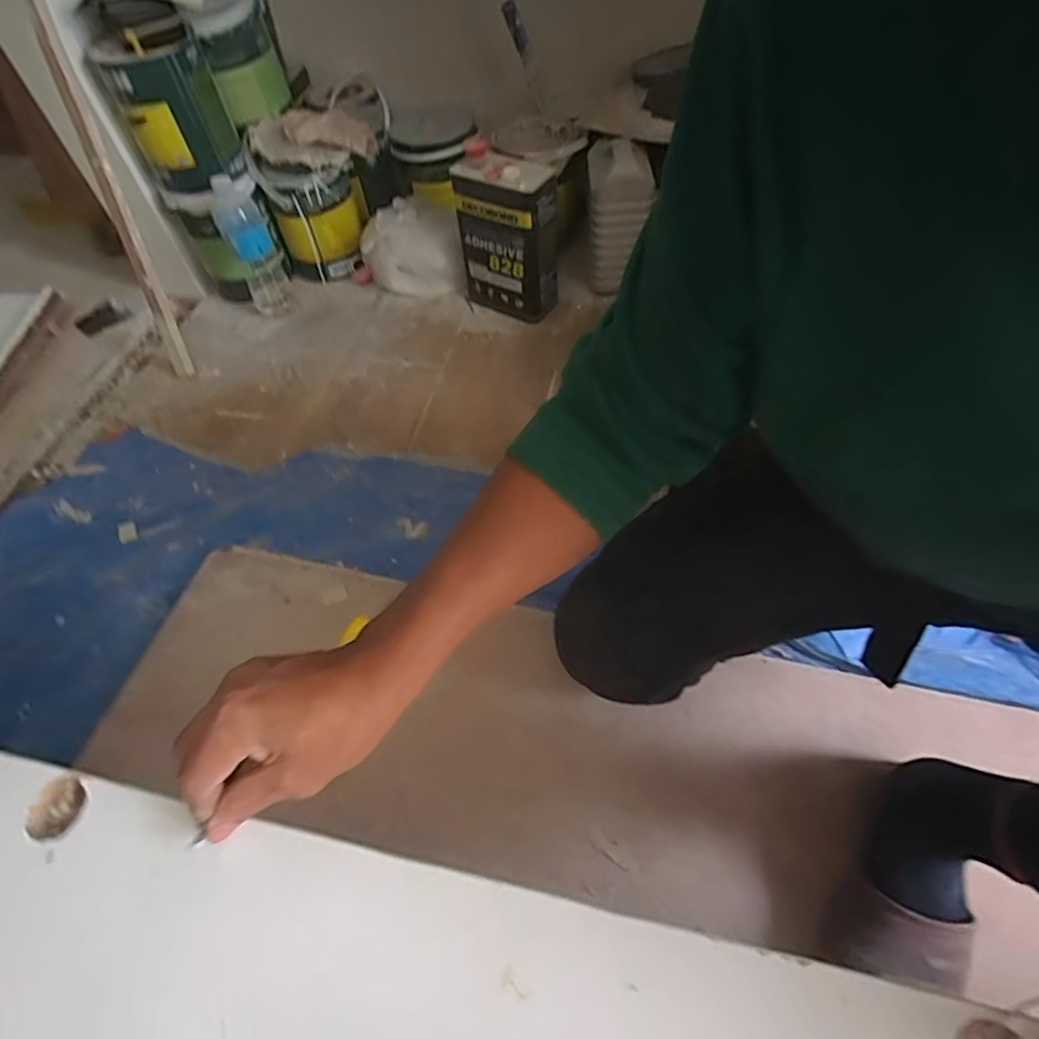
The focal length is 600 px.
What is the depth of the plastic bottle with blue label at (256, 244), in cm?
109.5
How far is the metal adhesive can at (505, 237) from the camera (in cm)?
104.6
